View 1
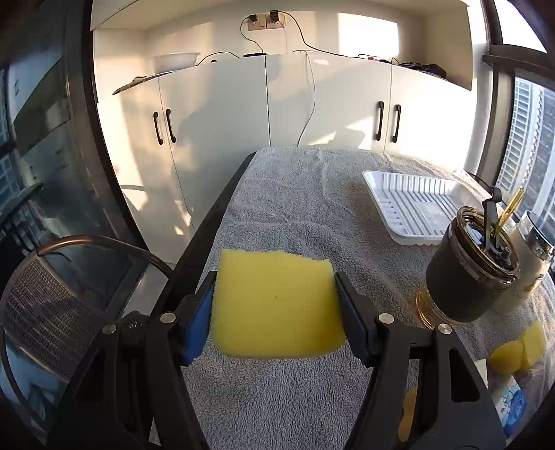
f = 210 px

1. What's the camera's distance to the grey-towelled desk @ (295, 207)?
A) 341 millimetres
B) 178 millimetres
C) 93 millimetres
A) 341 millimetres
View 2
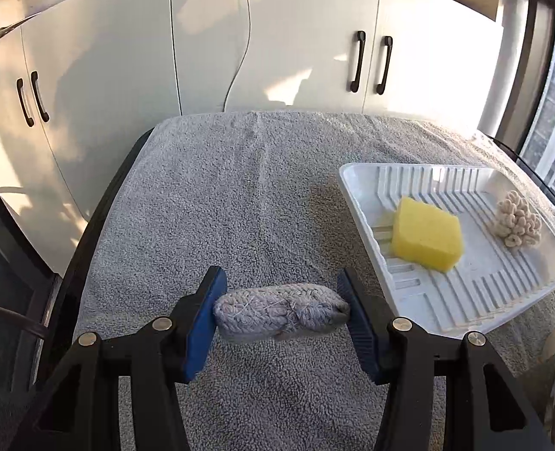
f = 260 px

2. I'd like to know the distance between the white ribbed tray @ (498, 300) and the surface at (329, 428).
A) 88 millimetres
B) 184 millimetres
B) 184 millimetres
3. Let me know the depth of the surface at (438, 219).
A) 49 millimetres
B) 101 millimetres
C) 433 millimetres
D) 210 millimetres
D) 210 millimetres
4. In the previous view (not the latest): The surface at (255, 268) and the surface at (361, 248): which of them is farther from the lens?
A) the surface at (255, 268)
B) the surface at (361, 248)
B) the surface at (361, 248)
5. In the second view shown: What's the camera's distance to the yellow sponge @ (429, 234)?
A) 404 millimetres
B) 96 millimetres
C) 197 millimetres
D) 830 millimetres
C) 197 millimetres
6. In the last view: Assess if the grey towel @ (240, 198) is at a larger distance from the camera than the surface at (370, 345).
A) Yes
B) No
A) Yes
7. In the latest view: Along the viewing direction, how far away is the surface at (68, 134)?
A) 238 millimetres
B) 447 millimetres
B) 447 millimetres
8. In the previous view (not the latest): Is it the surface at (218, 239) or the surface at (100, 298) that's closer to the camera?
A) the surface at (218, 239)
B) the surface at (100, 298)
A) the surface at (218, 239)
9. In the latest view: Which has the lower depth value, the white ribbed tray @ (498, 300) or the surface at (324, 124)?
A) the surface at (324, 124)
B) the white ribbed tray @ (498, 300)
B) the white ribbed tray @ (498, 300)
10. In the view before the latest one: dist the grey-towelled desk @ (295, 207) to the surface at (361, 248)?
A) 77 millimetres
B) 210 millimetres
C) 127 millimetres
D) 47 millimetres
C) 127 millimetres
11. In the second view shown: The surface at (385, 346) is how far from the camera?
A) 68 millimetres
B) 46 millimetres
A) 68 millimetres
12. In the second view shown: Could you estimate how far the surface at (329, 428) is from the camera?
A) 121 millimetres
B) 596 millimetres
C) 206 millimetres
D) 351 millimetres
A) 121 millimetres
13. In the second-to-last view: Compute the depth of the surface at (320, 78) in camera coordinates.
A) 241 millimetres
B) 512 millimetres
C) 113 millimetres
B) 512 millimetres
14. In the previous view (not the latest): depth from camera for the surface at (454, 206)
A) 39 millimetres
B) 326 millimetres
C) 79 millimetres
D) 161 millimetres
B) 326 millimetres
